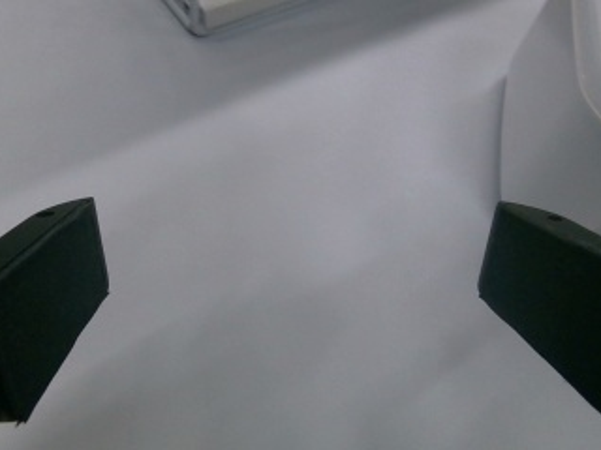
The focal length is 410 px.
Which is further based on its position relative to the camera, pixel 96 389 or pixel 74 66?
pixel 74 66

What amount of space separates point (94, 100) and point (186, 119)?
0.044 m

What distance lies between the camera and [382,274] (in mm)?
144

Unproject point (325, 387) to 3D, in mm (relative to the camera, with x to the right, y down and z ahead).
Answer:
(7, 49, 124)

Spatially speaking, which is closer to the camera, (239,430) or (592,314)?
(592,314)

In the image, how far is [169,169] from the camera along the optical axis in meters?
0.159

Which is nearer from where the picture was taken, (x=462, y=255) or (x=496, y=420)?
(x=496, y=420)

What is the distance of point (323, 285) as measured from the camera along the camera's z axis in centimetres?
14.0

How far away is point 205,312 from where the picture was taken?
0.435ft

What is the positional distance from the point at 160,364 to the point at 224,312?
0.025 meters

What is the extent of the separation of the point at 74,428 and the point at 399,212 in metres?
0.129

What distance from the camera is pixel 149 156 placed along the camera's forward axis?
0.529 feet

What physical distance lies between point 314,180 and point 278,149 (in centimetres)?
2.1

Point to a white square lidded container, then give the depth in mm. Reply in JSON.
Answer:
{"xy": [588, 104], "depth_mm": 116}

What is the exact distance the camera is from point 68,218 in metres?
0.075

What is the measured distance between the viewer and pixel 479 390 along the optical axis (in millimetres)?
128

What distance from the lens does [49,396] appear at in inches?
4.57

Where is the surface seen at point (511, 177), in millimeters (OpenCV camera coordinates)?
(78, -18, 158)
